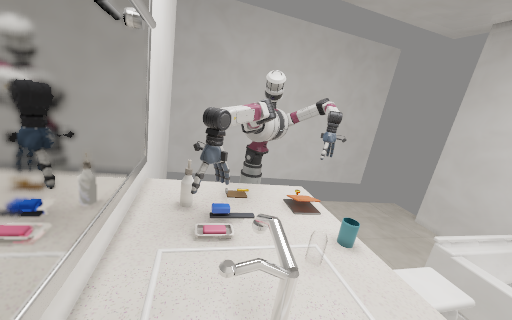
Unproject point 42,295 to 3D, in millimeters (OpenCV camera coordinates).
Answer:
(-278, 177, 286)

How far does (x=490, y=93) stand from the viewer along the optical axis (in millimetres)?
2468

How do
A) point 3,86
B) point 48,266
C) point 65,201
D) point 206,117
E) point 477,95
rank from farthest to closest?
point 477,95 > point 206,117 > point 65,201 > point 48,266 > point 3,86

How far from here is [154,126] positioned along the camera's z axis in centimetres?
120.0

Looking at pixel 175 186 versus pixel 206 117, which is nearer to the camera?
pixel 206 117

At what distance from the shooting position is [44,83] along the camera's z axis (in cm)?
26.1

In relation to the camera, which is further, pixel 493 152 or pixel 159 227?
pixel 493 152

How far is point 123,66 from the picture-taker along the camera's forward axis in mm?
533

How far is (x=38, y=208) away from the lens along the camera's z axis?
0.886 ft

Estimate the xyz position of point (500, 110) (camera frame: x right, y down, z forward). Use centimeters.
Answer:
(264.4, -53.5, 237.5)

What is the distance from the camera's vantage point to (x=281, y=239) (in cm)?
41.0

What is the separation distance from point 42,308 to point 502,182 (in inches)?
138.47

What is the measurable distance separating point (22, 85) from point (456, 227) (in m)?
3.736

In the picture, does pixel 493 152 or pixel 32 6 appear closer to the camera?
pixel 32 6

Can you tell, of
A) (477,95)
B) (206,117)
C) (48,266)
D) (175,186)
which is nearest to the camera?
(48,266)

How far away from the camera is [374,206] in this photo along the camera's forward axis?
11.344ft

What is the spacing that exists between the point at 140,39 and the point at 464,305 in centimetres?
139.1

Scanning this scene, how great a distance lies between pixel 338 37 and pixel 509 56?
2.003 m

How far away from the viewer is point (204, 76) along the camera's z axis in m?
3.188

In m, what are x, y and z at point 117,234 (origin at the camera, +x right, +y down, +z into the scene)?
(-0.422, 0.227, 0.670)

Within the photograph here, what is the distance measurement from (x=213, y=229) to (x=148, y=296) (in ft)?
0.897

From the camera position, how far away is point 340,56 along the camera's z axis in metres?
3.612

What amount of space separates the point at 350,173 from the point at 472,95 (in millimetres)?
2155
